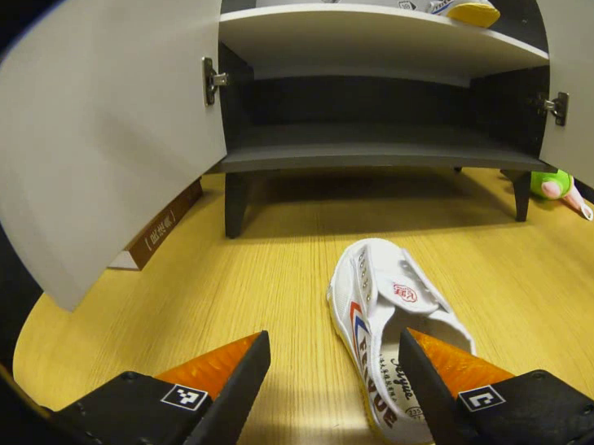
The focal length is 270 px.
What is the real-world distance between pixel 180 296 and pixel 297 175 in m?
0.391

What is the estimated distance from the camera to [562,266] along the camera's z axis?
0.218 meters

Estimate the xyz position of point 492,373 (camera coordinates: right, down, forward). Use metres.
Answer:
(0.081, 0.076, 0.070)

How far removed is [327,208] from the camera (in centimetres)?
42.8

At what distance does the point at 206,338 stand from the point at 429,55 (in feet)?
1.860

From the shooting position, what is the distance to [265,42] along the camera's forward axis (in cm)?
30.2

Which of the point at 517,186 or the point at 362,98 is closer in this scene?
the point at 517,186

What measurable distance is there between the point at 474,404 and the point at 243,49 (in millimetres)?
492

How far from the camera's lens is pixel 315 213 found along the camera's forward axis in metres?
0.418

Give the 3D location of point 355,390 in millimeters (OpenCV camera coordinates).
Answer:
(40, 154, 164)

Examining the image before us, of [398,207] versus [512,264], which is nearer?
[512,264]

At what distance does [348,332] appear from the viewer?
18.6 cm

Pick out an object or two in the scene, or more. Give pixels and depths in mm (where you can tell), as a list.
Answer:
- book [159,229]: 377 mm
- yellow sole [467,11]
- white shoe [385,323]
- shoe cabinet [363,157]: 271 mm

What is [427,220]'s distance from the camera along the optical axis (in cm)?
36.6

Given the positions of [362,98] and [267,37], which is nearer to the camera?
[267,37]

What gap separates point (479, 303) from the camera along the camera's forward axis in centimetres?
21.5

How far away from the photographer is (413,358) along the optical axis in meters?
0.108

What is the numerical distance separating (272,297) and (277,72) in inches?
18.51
